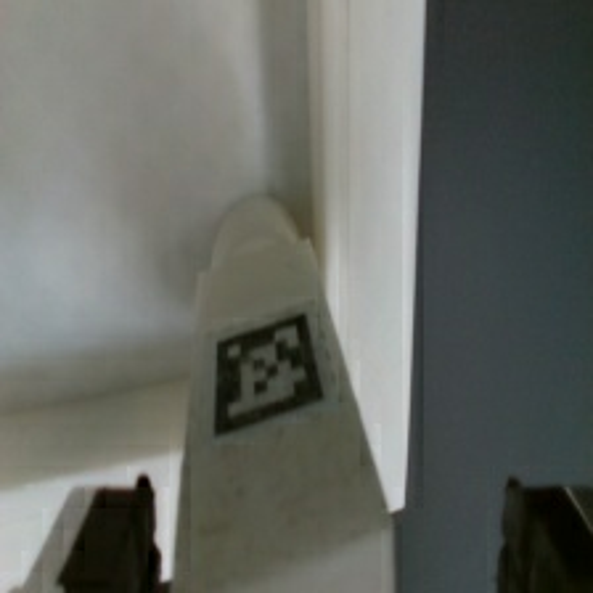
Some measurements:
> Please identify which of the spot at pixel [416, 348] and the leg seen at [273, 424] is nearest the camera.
the leg seen at [273, 424]
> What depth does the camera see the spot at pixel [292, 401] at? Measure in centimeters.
approx. 7.6 centimeters
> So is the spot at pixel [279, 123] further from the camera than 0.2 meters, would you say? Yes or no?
no
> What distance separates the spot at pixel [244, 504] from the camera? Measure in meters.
approx. 0.065 meters
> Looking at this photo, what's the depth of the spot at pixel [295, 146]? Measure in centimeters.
approx. 13.2 centimeters
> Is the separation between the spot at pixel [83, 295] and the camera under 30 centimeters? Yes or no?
yes
